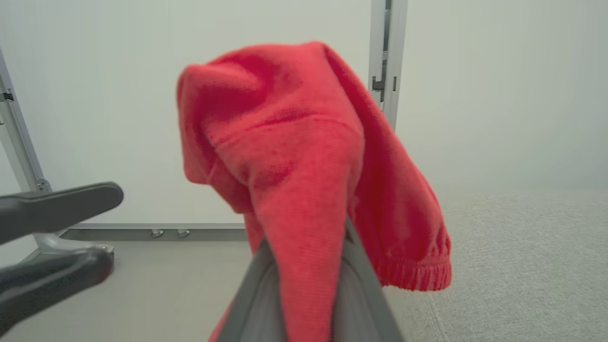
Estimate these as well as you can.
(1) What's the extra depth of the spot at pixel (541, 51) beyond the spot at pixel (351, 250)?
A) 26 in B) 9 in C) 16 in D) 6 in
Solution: A
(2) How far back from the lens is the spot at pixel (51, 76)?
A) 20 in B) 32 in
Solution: B
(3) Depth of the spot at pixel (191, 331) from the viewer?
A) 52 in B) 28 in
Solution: B
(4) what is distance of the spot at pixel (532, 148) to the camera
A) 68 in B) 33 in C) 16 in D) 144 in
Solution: B
